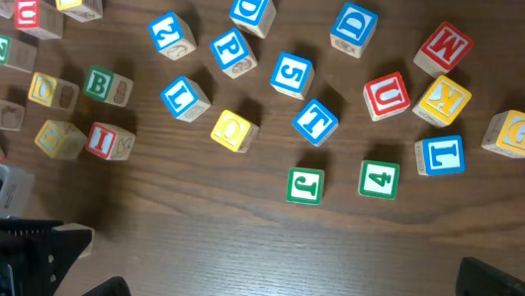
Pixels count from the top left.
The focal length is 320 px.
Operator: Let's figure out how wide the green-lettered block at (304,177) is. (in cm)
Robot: 3.1
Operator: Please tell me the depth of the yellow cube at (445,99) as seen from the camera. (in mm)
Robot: 260
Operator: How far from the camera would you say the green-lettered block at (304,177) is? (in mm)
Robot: 283
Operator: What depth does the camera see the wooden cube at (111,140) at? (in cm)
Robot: 31.8
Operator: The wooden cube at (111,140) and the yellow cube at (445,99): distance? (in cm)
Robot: 31.0
